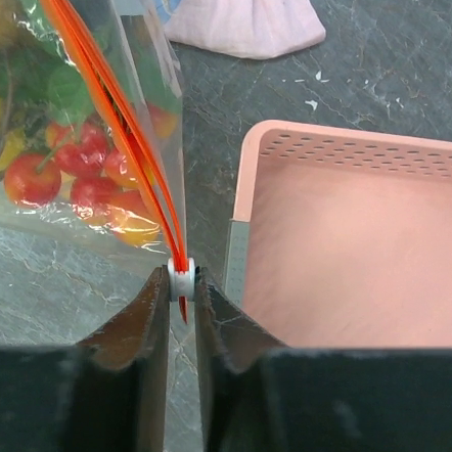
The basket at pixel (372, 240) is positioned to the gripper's right.
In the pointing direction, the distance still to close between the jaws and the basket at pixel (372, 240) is 0.120 m.
